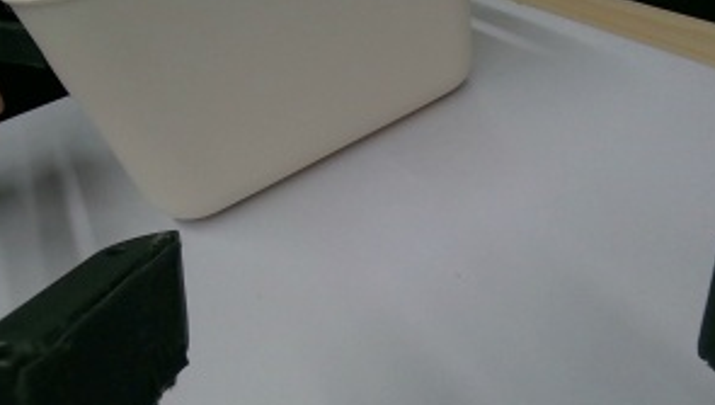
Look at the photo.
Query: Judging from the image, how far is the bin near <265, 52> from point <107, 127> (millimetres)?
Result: 89 millimeters.
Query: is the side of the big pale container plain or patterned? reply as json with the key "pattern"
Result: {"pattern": "plain"}
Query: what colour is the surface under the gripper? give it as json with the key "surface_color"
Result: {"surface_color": "white"}
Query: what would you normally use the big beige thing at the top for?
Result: holding or storing things
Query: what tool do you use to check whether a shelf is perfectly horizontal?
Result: a spirit level
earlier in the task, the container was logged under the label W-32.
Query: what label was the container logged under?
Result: W-32
